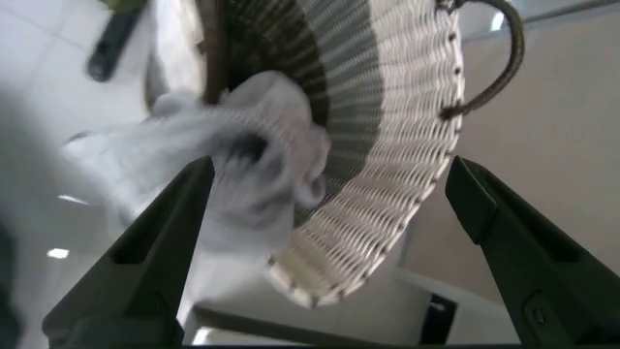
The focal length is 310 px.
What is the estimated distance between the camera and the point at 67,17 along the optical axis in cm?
55.4

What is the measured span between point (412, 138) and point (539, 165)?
0.56 metres

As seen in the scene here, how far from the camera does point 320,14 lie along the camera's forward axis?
567 millimetres

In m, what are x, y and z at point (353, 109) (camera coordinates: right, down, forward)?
(0.084, -0.118, 0.564)

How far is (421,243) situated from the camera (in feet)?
3.13

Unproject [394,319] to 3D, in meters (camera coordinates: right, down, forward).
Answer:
(0.286, 0.467, 1.009)

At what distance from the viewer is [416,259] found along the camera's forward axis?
0.95 metres

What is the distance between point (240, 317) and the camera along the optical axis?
0.75 meters

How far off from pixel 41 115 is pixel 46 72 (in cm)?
7.7

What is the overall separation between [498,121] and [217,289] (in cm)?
88.0

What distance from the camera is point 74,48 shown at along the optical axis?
1.843 feet

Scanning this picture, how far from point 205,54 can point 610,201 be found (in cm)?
85.1

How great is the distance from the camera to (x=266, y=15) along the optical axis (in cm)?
59.4

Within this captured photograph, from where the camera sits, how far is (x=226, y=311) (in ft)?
2.42

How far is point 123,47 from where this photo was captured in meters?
0.59

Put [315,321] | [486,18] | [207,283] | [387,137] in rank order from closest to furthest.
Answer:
[387,137] < [207,283] < [315,321] < [486,18]

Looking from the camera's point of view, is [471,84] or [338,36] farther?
[471,84]

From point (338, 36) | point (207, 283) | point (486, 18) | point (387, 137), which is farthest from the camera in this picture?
point (486, 18)

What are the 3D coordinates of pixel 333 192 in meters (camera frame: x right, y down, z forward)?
(0.042, 0.027, 0.488)

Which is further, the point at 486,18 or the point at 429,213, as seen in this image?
the point at 486,18

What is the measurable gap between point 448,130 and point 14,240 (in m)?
0.72

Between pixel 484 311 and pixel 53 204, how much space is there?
95.9 cm

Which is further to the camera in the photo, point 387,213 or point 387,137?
point 387,137
